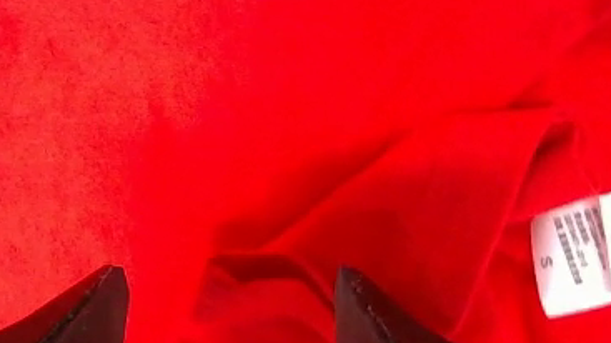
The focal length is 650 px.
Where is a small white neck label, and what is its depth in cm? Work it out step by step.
Location: (576, 238)
Endpoints: (572, 203), (586, 310)
Size in pixels = sqrt((586 - 572)**2 + (310 - 203)**2) = 108 px
Real size ~ 2.6 cm
Depth = focal length * real size / size in pixels = 650 * 2.6 / 108 = 15.6 cm
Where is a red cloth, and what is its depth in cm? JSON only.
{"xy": [232, 50], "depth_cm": 16.9}
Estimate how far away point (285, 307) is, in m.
0.18
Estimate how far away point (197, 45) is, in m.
0.17
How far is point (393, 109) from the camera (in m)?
0.17
